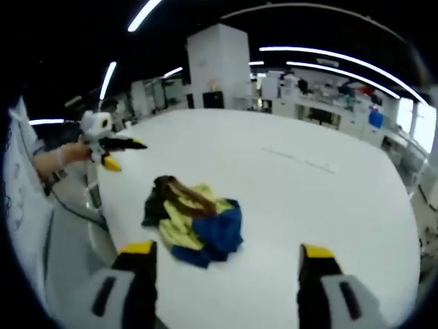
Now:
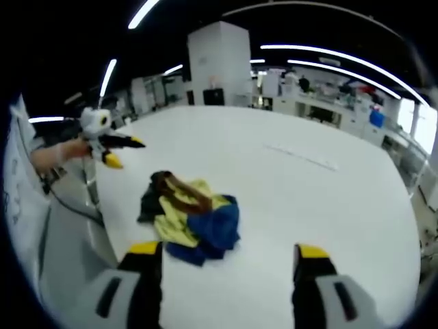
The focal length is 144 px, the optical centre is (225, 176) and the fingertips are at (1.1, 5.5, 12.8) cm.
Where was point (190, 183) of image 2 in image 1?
[194, 187]
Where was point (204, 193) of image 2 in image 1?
[208, 197]
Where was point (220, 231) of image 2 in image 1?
[224, 234]
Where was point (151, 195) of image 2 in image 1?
[155, 199]
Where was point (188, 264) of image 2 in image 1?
[193, 266]
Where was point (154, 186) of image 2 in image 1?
[158, 190]
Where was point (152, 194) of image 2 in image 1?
[156, 198]
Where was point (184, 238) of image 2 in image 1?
[189, 241]
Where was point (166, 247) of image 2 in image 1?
[171, 249]
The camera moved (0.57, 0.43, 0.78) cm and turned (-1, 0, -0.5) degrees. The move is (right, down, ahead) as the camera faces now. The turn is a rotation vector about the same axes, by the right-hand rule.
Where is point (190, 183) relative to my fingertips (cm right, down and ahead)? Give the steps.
In image 1: (194, 187)
Lens distortion: small
Corrected for the turn = (194, 187) rotated by (1, 0, 0.5) degrees = (194, 184)
Parallax in x = 194 - 190 = 4 px, too small to triangulate
Depth by eye ≈ 31.6 cm
Right of the camera = (x - centre x) · depth / focal length = (190 - 225) · 31.6 / 144 = -7.7 cm
Down from the camera = (y - centre y) · depth / focal length = (183 - 176) · 31.6 / 144 = 1.5 cm
Offset = (right, down, depth) - fingertips = (-7.7, 1.5, 31.6) - (1.1, 5.5, 12.8) = (-8.8, -4.0, 18.8) cm
Would closing now pinch that exact spot? no
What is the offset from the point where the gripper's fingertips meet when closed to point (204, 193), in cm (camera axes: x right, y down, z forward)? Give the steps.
In image 1: (208, 197)
Lens distortion: small
Corrected for the turn = (208, 197) rotated by (1, 0, 0.5) degrees = (208, 194)
Parallax in x = 208 - 204 = 4 px, too small to triangulate
Depth by eye ≈ 30.0 cm
Right of the camera = (x - centre x) · depth / focal length = (204 - 225) · 30.0 / 144 = -4.4 cm
Down from the camera = (y - centre y) · depth / focal length = (193 - 176) · 30.0 / 144 = 3.5 cm
Offset = (right, down, depth) - fingertips = (-4.4, 3.5, 30.0) - (1.1, 5.5, 12.8) = (-5.5, -2.0, 17.2) cm
Would closing now pinch that exact spot? no
